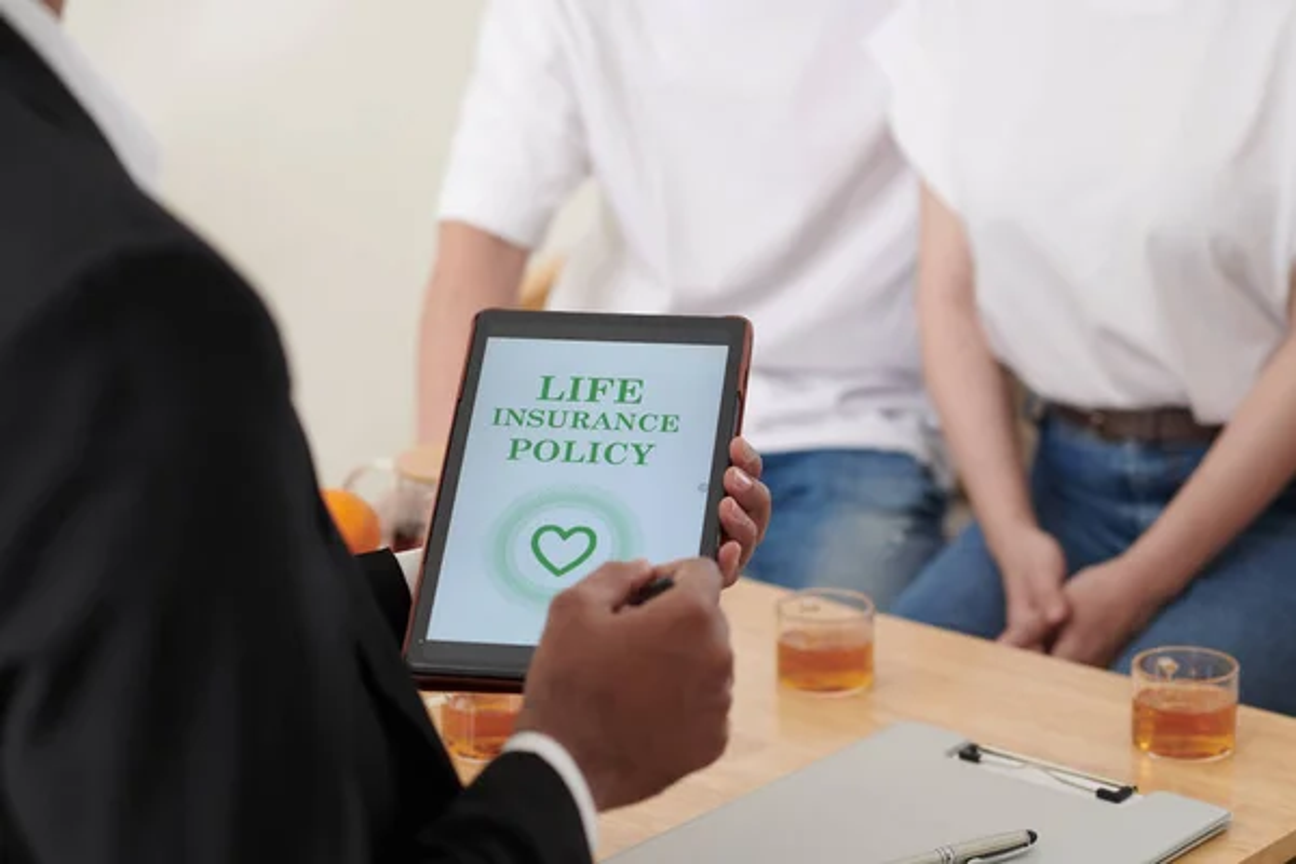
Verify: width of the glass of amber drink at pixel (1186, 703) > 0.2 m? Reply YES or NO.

NO.

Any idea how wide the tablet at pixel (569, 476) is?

~0.17 m.

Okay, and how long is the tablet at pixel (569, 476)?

~0.27 m.

